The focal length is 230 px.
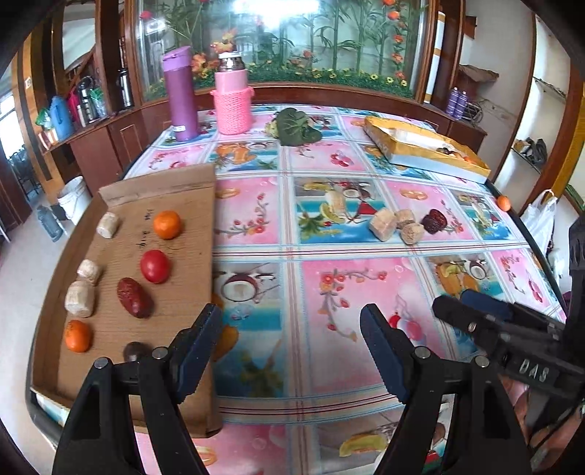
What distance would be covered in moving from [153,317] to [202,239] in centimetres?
10.0

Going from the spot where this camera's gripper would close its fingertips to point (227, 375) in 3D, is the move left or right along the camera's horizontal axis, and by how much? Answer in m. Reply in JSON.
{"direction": "left", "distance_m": 0.049}

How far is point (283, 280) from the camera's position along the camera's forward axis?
0.208m

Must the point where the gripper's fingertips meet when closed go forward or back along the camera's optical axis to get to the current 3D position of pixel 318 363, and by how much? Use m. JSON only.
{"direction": "forward", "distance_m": 0.027}

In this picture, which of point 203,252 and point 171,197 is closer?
point 203,252

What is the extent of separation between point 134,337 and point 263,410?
0.128m

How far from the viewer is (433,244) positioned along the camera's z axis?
0.801 feet

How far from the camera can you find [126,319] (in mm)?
162

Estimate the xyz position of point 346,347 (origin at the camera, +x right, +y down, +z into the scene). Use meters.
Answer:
(0.045, 0.082, 0.166)

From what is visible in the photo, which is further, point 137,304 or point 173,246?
point 173,246

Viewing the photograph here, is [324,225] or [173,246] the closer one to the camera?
[173,246]

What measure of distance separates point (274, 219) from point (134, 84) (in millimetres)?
1452

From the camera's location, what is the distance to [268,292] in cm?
19.8

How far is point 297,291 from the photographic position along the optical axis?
0.656 ft

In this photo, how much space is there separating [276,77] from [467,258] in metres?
1.317

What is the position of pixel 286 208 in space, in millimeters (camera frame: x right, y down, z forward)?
(-6, -46, 275)

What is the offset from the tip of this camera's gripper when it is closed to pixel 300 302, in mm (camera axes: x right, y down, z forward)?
(8, 15, 62)

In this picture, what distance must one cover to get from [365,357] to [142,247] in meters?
0.256

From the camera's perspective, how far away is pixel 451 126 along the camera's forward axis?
1.046 meters

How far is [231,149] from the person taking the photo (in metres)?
0.384

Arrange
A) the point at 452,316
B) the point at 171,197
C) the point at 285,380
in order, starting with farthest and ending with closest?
the point at 171,197 → the point at 285,380 → the point at 452,316

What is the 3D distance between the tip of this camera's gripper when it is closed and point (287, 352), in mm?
59

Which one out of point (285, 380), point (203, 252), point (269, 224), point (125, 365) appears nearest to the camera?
point (125, 365)

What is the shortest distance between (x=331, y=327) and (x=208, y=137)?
1.501ft

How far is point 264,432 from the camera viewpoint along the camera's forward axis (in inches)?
4.68

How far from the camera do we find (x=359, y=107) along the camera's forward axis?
112.4 centimetres

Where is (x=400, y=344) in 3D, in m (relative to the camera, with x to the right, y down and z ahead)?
(0.044, 0.040, 0.077)
